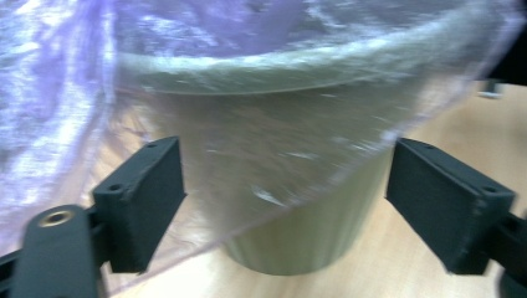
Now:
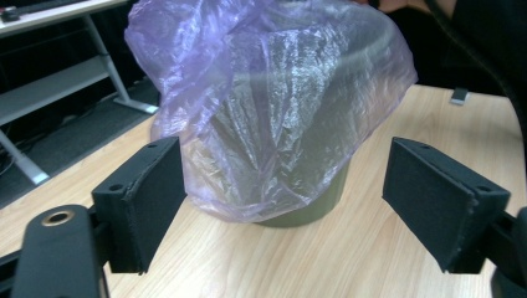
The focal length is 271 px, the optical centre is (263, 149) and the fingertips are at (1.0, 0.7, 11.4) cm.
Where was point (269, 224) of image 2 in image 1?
[267, 267]
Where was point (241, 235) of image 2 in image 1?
[230, 283]
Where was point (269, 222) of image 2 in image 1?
[267, 265]
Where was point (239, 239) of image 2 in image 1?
[227, 289]
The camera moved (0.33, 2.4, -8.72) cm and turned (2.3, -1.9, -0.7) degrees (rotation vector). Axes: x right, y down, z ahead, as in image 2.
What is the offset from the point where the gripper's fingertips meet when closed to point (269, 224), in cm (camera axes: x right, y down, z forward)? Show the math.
In image 1: (267, 267)
Lens distortion: small
Corrected for the turn = (267, 267) rotated by (-2.3, 1.9, 0.7) degrees = (275, 280)
Shift in y = 280 - 224 = 56 px
Pixels from centre = 280 - 149 = 131 px
Depth = (focal length * move down - pixels from centre * move ahead) / shift = (271 * 2.4 - 131 * (-8.72)) / 56 = (650.4 - (-1142.32)) / 56 = 1792.72 / 56 = 32.0 cm
Right of the camera = (x - centre x) * depth / focal length = (269 - 263) * 32.0 / 271 = 0.7 cm
Down from the camera = (y - centre y) * depth / focal length = (224 - 149) * 32.0 / 271 = 8.9 cm
Offset = (right, down, depth) - fingertips = (0.7, 8.9, 32.0) - (1.0, 0.7, 11.4) = (-0.3, 8.2, 20.6) cm
Between the fingers? no
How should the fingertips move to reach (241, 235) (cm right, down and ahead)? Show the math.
In image 1: (230, 283)
Lens distortion: small
Corrected for the turn = (230, 283) rotated by (-2.3, 1.9, 0.7) degrees = (237, 296)
Shift in y = 296 - 235 = 61 px
Pixels from centre = 296 - 149 = 147 px
Depth = (focal length * move down - pixels from centre * move ahead) / shift = (271 * 2.4 - 147 * (-8.72)) / 61 = (650.4 - (-1281.84)) / 61 = 1932.24 / 61 = 31.7 cm
Right of the camera = (x - centre x) * depth / focal length = (241 - 263) * 31.7 / 271 = -2.6 cm
Down from the camera = (y - centre y) * depth / focal length = (235 - 149) * 31.7 / 271 = 10.1 cm
Offset = (right, down, depth) - fingertips = (-2.6, 10.1, 31.7) - (1.0, 0.7, 11.4) = (-3.6, 9.4, 20.3) cm
Between the fingers? no
